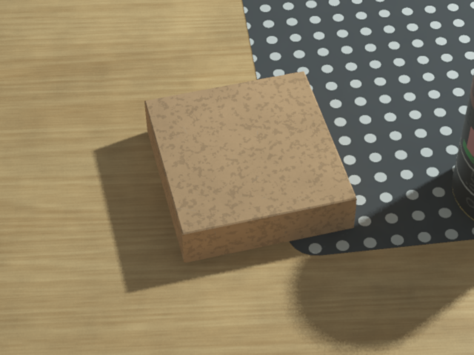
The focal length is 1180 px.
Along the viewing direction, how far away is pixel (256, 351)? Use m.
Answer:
0.691
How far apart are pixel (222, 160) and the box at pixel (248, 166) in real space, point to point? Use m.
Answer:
0.017
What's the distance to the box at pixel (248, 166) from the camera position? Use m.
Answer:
0.743
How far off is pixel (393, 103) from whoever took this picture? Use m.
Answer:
0.820
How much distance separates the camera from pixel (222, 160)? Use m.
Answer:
0.746
